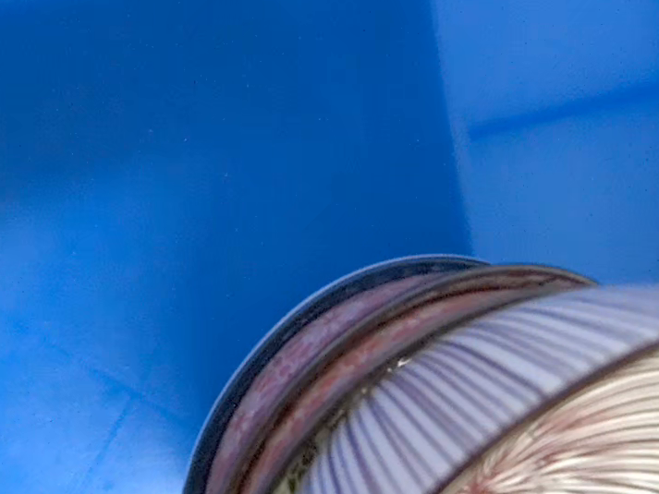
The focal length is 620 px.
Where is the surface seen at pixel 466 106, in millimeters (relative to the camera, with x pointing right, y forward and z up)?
(40, 197, 39)

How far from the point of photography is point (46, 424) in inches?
6.60

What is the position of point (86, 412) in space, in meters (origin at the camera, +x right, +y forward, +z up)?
(-0.071, 0.171, -0.045)

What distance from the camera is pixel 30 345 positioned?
0.165 metres

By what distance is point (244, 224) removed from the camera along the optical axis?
7.32 inches

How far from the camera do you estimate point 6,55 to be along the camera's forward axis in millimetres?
161

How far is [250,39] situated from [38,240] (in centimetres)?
8.2

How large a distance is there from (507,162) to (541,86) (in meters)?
0.024

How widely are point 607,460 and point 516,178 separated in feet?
0.267

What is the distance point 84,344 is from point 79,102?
0.064 meters

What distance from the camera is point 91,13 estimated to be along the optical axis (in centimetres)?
16.8

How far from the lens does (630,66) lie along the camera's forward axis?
144mm

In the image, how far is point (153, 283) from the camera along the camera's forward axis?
177 mm

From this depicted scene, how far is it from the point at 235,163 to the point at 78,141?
0.045m

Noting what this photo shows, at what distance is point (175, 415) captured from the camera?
180 mm

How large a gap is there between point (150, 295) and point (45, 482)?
0.058 meters

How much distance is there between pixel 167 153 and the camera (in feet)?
0.581

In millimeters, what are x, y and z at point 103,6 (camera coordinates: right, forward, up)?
(-63, 169, 62)
